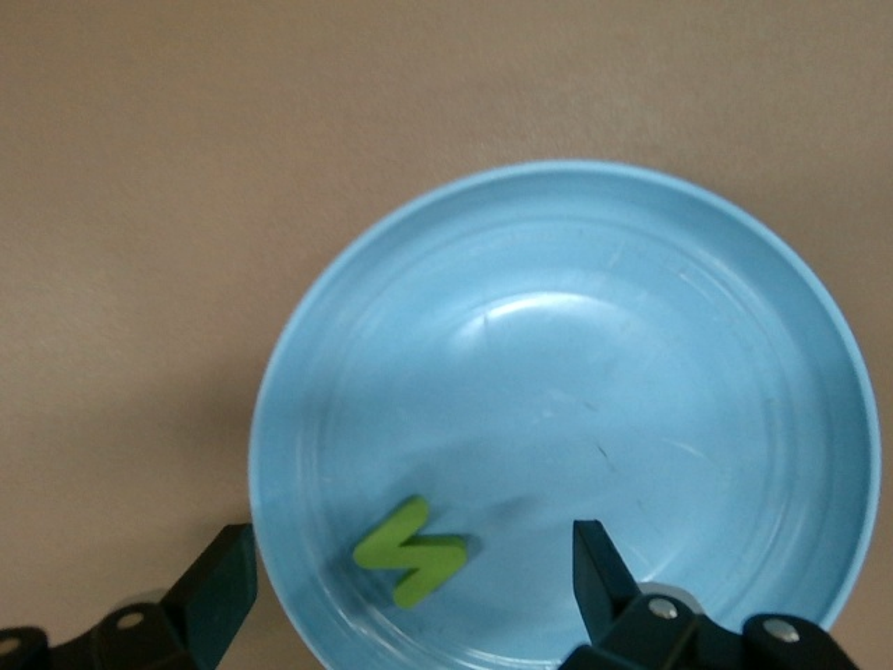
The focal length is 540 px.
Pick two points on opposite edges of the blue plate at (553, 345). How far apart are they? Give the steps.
Real size ≈ 19.1 cm
Opposite edges: (250, 458), (864, 367)
Size in the image = √((864 - 250)² + (458 - 367)²) = 621 px
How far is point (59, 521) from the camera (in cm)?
19.7
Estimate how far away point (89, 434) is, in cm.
19.4
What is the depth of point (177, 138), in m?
0.184
